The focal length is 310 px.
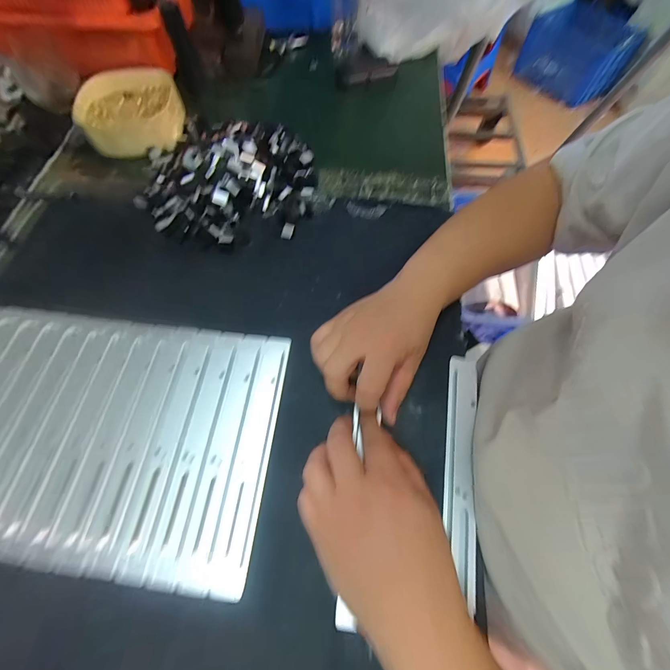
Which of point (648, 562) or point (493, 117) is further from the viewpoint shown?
point (493, 117)

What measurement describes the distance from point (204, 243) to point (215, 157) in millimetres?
115

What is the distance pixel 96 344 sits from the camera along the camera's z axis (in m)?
0.32

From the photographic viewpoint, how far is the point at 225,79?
1.867ft

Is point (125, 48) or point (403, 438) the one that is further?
point (125, 48)

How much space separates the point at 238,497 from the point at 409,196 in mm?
416

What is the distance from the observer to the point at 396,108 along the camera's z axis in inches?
26.93

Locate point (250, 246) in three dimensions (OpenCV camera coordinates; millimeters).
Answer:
(-108, -114, 395)

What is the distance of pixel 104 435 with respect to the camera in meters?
0.28

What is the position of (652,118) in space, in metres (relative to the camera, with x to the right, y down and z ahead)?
(0.258, -0.175, 0.248)

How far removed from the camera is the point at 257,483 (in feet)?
0.86

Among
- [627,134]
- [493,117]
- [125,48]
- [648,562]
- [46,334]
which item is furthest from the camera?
[493,117]

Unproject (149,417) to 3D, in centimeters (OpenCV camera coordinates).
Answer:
(-17.4, 7.8, 28.7)

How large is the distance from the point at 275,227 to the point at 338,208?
91mm

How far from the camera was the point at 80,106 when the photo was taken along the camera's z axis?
47.7 centimetres

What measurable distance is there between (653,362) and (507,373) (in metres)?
0.12

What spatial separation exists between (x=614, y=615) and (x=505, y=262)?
0.978ft

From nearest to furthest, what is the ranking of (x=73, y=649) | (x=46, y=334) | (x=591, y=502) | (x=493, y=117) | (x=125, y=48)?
(x=591, y=502), (x=73, y=649), (x=46, y=334), (x=125, y=48), (x=493, y=117)

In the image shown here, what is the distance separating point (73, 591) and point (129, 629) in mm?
54

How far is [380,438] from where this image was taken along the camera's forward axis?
0.810 feet

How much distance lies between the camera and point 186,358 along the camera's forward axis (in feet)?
1.02

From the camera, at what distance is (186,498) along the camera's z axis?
26.2cm
